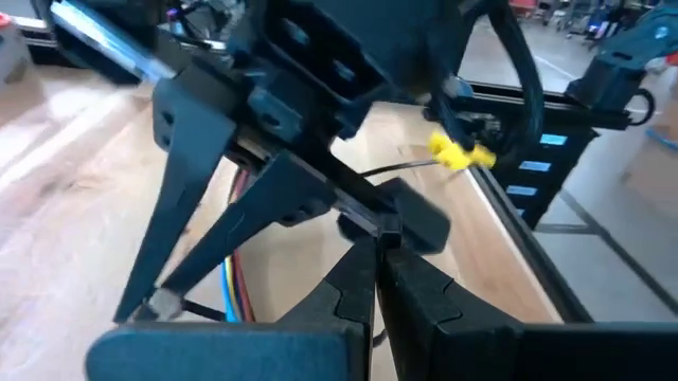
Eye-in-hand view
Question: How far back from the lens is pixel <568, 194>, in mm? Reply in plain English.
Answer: In camera coordinates, pixel <568, 194> has a depth of 2083 millimetres.

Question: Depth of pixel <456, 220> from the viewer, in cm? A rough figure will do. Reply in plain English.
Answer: The range from the camera to pixel <456, 220> is 26 centimetres.

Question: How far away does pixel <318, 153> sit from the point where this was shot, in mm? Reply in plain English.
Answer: The estimated depth of pixel <318, 153> from the camera is 142 millimetres.

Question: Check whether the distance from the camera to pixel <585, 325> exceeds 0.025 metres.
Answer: yes

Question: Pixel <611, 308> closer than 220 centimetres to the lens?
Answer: yes

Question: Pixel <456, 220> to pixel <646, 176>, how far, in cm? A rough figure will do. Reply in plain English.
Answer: Taking depth into account, pixel <456, 220> and pixel <646, 176> are 283 centimetres apart.

